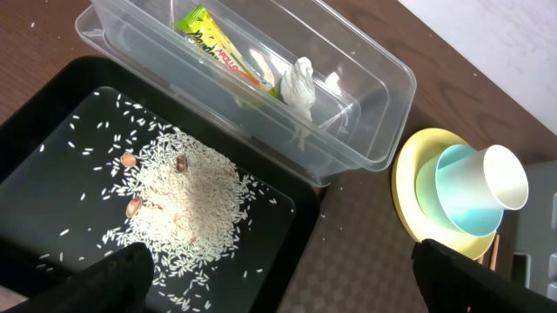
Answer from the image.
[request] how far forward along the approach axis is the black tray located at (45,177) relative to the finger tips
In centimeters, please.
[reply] About 14.5 cm.
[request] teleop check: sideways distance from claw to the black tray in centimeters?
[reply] 20.9 cm left.
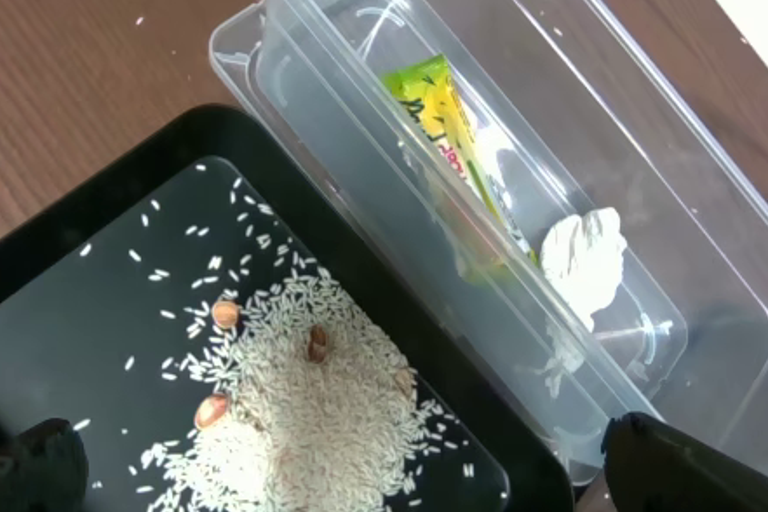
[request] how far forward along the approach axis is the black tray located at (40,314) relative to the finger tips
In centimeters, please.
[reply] About 15.2 cm.
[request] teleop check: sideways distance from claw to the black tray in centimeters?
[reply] 14.0 cm left.
